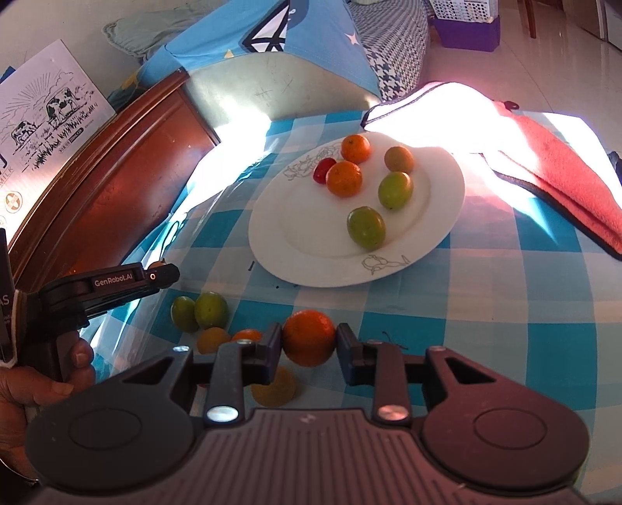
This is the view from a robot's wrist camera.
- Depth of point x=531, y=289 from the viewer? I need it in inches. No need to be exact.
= 6
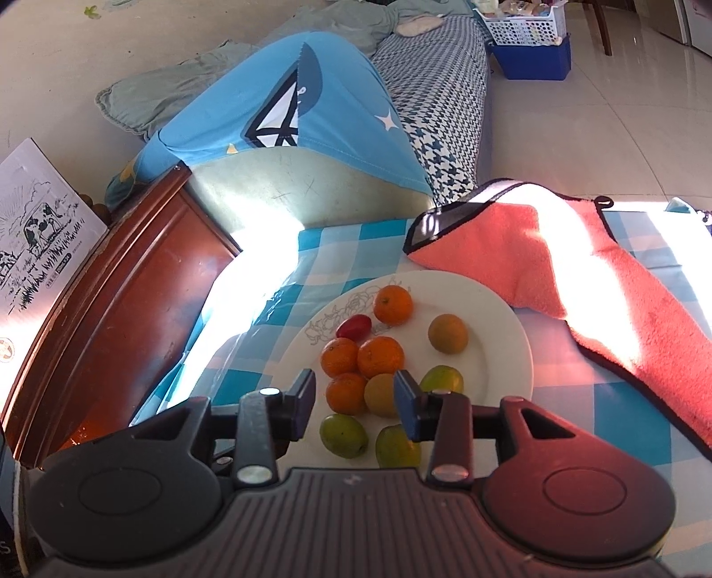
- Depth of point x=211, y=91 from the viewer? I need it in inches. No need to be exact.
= 12
